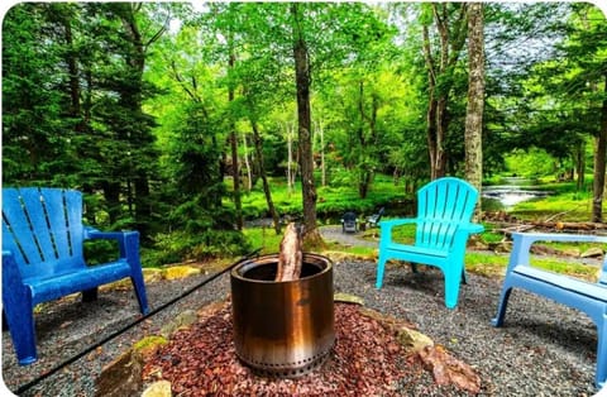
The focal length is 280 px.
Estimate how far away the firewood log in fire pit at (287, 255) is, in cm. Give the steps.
Opposite edges: (294, 222), (286, 281)
Actual size: about 31.8 cm
Size in pixels = sqrt((294 - 286)^2 + (281 - 222)^2) = 60 px
Depth = focal length * actual size / size in pixels = 280 * 31.8 / 60 = 148.4 cm
